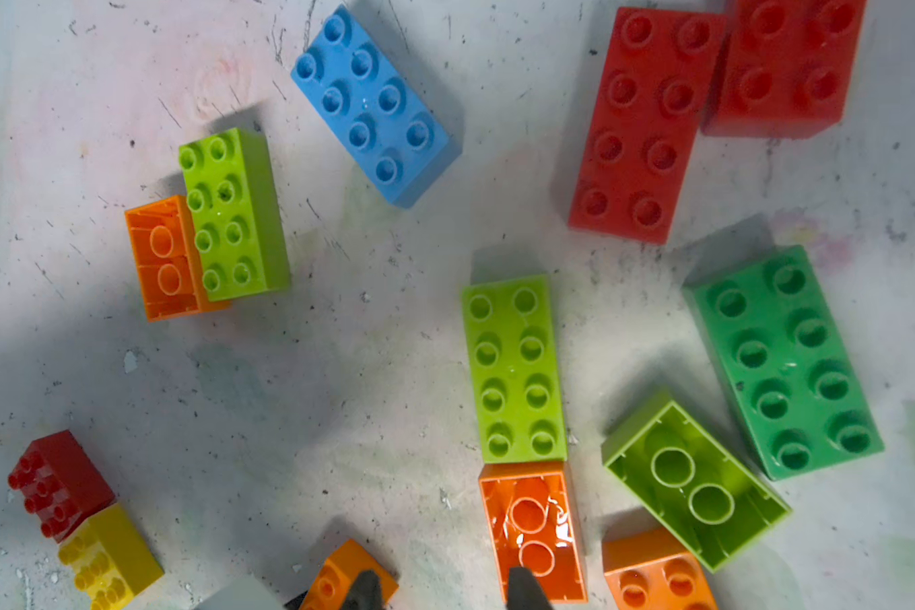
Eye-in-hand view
If the yellow lego brick at pixel x=110, y=559 were nudged slightly leftward in the image, would it get farther sideways from the orange brick at pixel x=653, y=573?

yes

If the yellow lego brick at pixel x=110, y=559 were nudged slightly to the right in the image, would the gap between it and the orange brick at pixel x=653, y=573 in the photo shrink?

yes

Under the convention that brightness falls off with distance from the lens in a depth image, which object shows up more brightly, the orange brick at pixel x=653, y=573 or the yellow lego brick at pixel x=110, y=559?

the orange brick

If the camera may only move in a straight line, which of the yellow lego brick at pixel x=110, y=559 or the red studded plastic brick at pixel x=658, y=71 is the shorter trip to bump?

the red studded plastic brick

